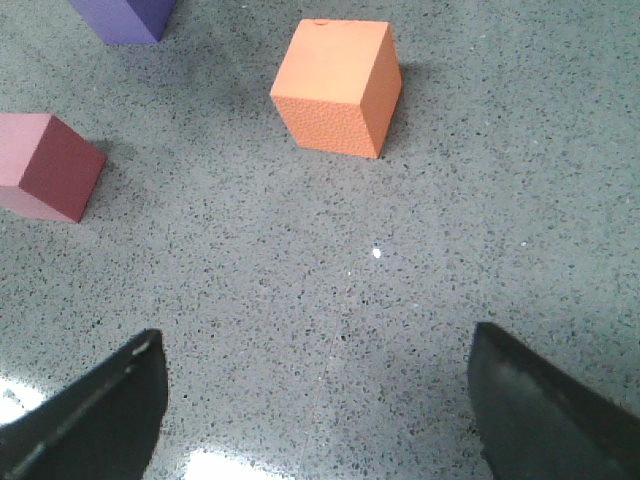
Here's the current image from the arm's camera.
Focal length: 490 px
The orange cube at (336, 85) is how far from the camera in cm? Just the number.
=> 29.1
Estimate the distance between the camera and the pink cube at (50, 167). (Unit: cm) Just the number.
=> 35.2
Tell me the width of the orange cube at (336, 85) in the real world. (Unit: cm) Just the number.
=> 8.5
